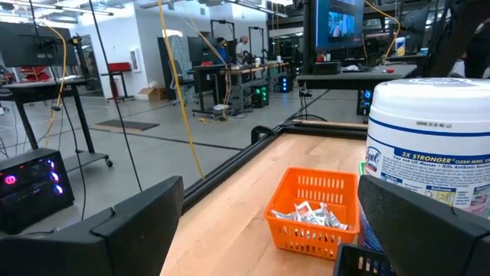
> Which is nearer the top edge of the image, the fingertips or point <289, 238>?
the fingertips
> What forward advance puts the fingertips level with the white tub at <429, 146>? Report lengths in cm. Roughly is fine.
7 cm
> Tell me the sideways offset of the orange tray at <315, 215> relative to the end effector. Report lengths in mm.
87 mm to the right
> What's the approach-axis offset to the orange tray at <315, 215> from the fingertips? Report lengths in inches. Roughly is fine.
8 in
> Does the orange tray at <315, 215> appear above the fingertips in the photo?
no
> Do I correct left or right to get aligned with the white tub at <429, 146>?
right
